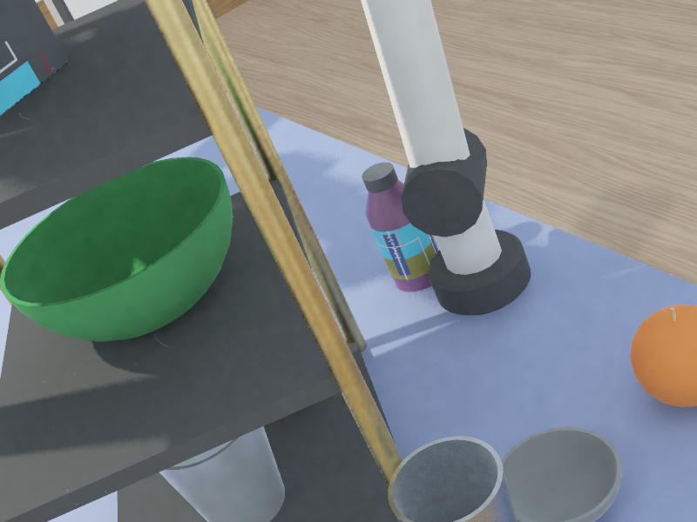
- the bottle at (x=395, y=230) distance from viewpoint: 92 cm
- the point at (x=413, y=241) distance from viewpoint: 93 cm
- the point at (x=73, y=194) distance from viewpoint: 50 cm
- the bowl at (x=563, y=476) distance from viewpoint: 71 cm
